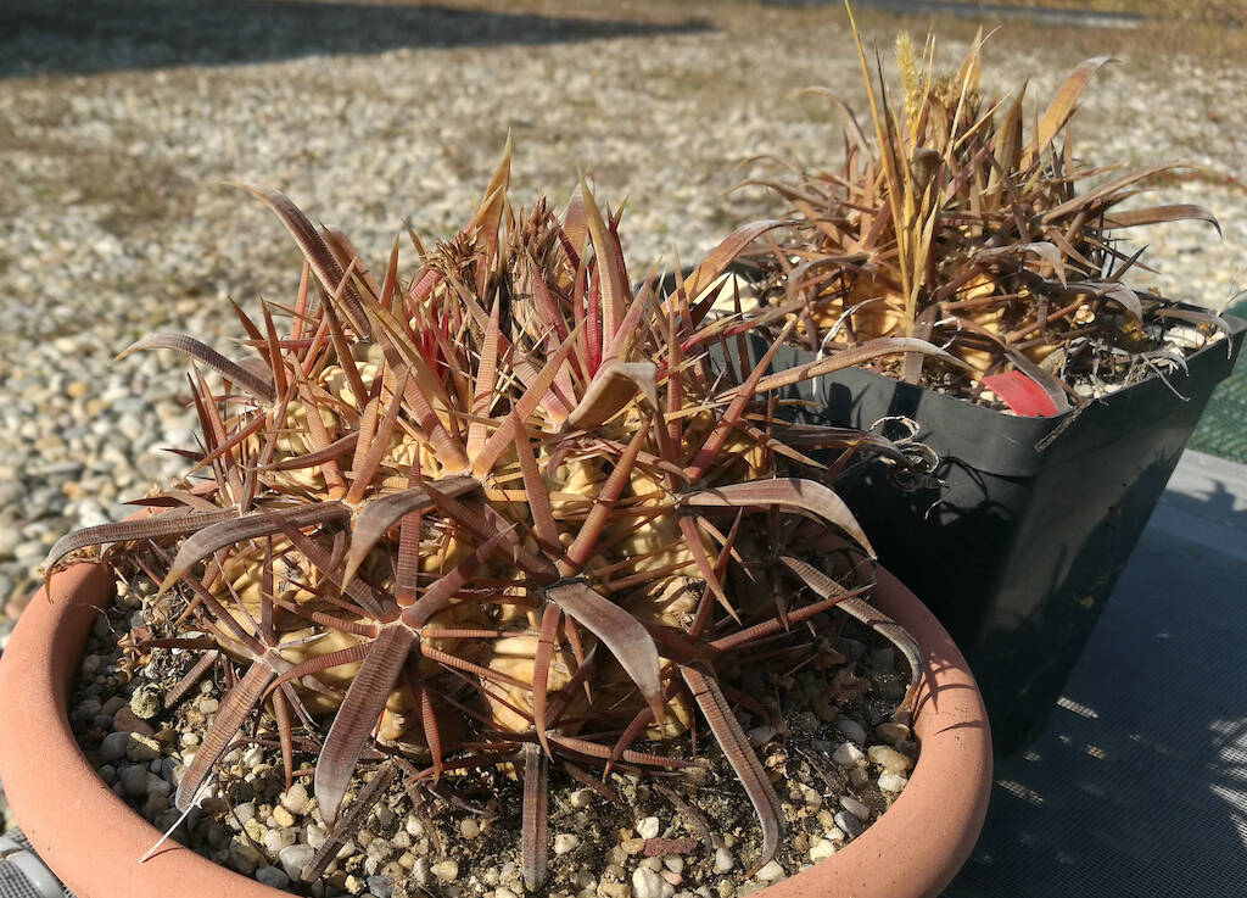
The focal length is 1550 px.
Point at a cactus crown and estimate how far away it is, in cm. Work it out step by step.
Pixel: (485, 513)
Endpoints: (55, 550), (896, 457)
Apparent size = √((896 - 55)² + (550 - 457)²) = 846 px
True size ≈ 16.0 cm
Depth = focal length × true size / apparent size = 1550 × 16.0 / 846 = 29.3 cm
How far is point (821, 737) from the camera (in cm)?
32.6
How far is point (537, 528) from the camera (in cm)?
27.7
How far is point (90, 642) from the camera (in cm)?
34.7
